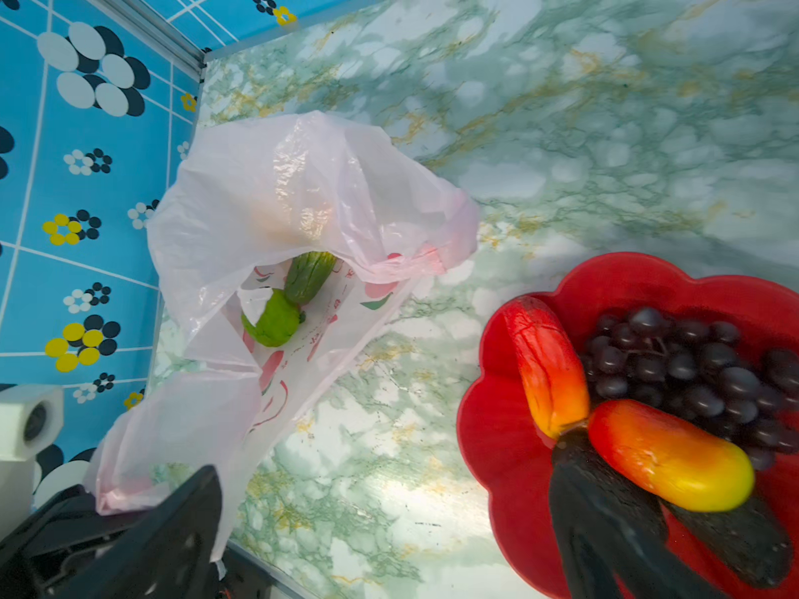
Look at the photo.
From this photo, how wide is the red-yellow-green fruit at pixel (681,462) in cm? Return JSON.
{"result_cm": 4.5}
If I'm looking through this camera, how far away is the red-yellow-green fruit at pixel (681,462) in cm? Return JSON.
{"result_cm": 19.3}
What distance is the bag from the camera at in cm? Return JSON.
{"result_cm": 29.1}
